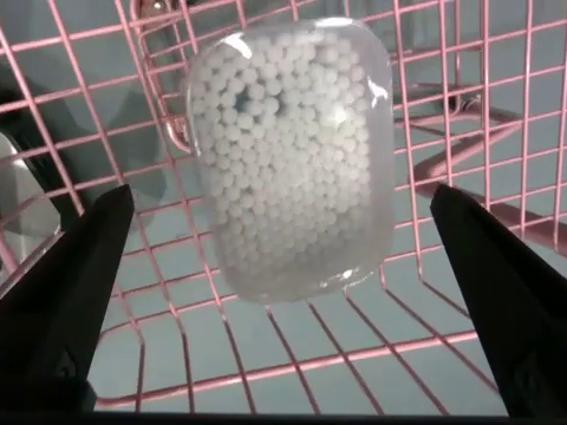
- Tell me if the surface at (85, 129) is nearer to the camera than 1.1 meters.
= yes
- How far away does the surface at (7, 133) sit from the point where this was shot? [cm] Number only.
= 53.7
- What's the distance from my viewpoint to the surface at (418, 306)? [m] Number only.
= 1.020
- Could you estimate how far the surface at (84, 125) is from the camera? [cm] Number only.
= 75.3
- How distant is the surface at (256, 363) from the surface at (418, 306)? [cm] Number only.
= 44.0
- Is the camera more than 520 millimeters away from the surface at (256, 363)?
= yes
